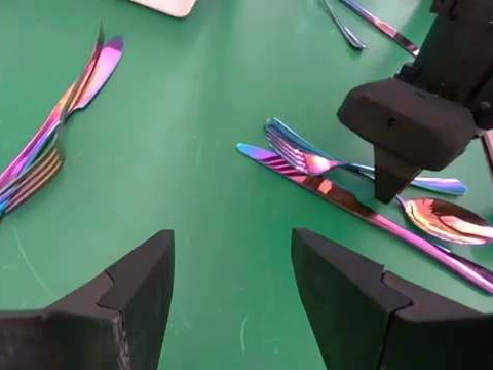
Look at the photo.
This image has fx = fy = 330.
The fork at pixel (302,158), left or right of the fingertips, and how much (mm)? right by 74 millimetres
The knife at pixel (353,207), left or right of the fingertips, and how much (mm)? right by 111 millimetres
How far forward must the end effector still travel before its fingertips come level with the knife at pixel (353,207) (mm)? 150 millimetres
How far to go forward till I'm level with the fork at pixel (302,158) (mm)? 177 millimetres
